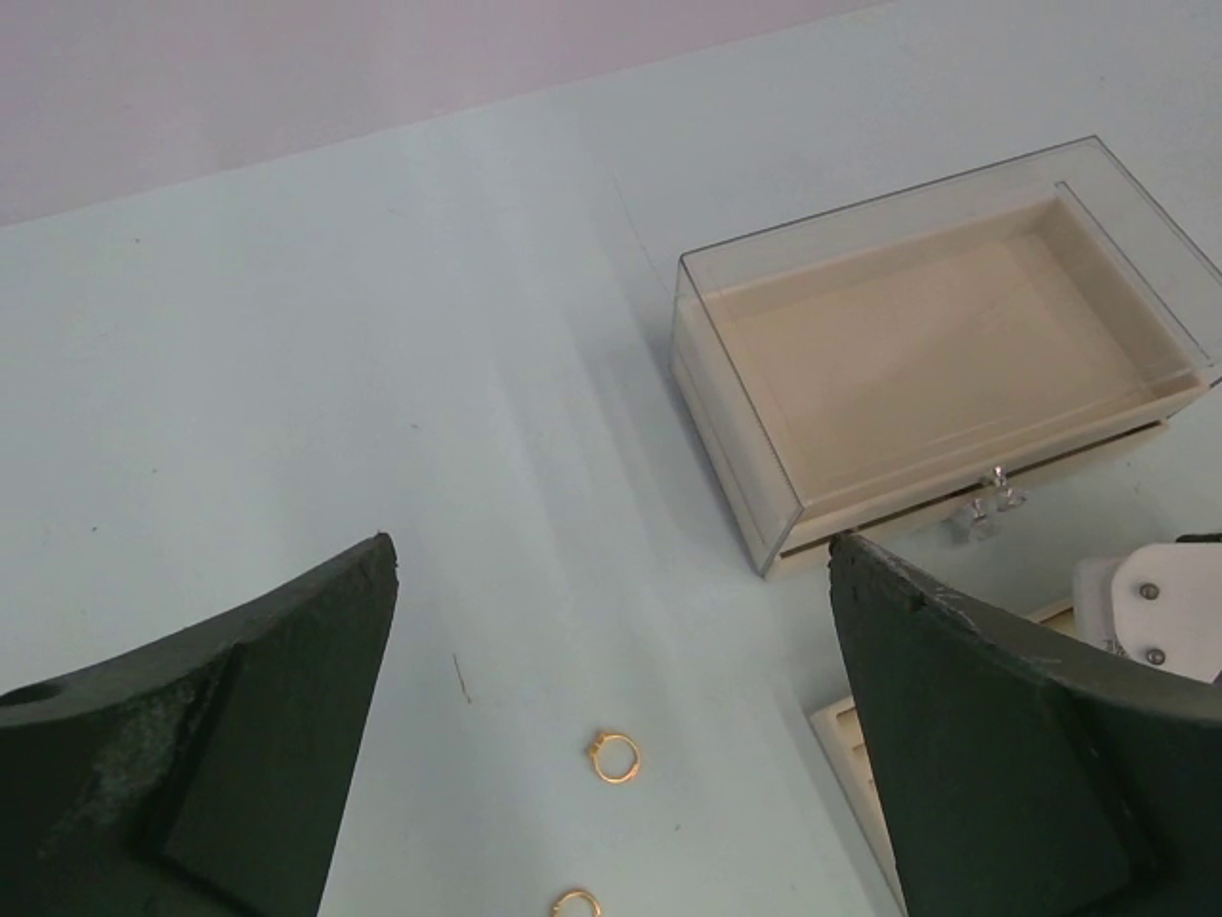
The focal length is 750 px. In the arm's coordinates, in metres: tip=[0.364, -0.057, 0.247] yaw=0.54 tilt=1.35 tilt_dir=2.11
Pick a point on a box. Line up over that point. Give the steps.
Box: at (892, 354)
Where the gripper would land: (626, 721)
Error right in the picture: about 0.144 m
Error up in the picture: about 0.177 m
Picture right, in the arm's axes = (cos(yaw), sin(yaw)) = (cos(0.54), sin(0.54)) = (0.858, 0.514)
Picture up, in the arm's axes = (-sin(yaw), cos(yaw)) = (-0.514, 0.858)
Move = error right * picture right + error up * picture up = 0.144 * (0.858, 0.514) + 0.177 * (-0.514, 0.858) = (0.033, 0.226) m
Target = tip + move = (0.364, -0.057) + (0.033, 0.226) = (0.397, 0.169) m
Distance to move = sqrt(0.033^2 + 0.226^2) = 0.228 m
Lined up before moving (within 0.02 m)? 0.228 >= 0.02, so no
